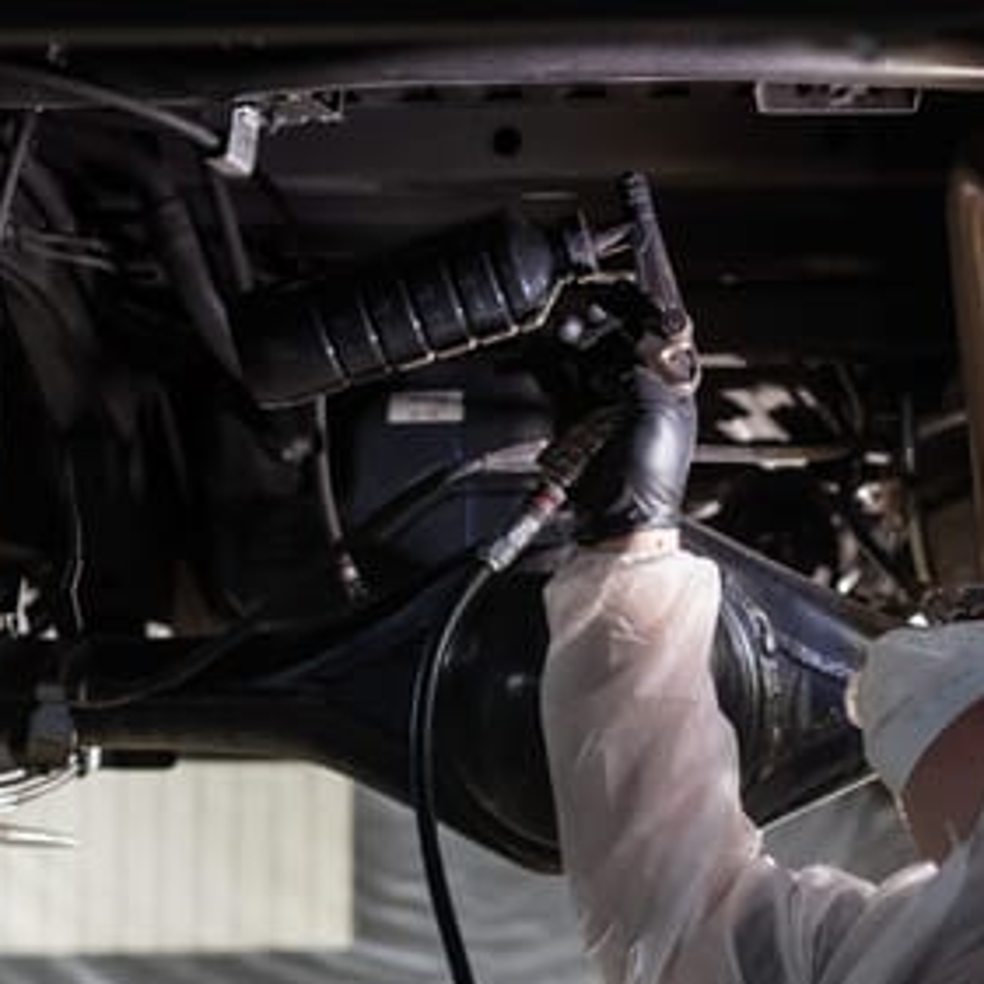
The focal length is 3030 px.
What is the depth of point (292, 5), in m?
1.732
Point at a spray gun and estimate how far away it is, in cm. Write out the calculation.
Position in the image: (446, 302)
Edge pixels: (239, 351), (663, 246)
Size in pixels = √((663 - 239)² + (351 - 246)²) = 437 px
Physical size ≈ 32.2 cm
Distance from the camera = focal length × physical size / size in pixels = 3030 × 32.2 / 437 = 223.3 cm
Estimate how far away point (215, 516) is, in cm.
276.1
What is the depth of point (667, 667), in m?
2.383
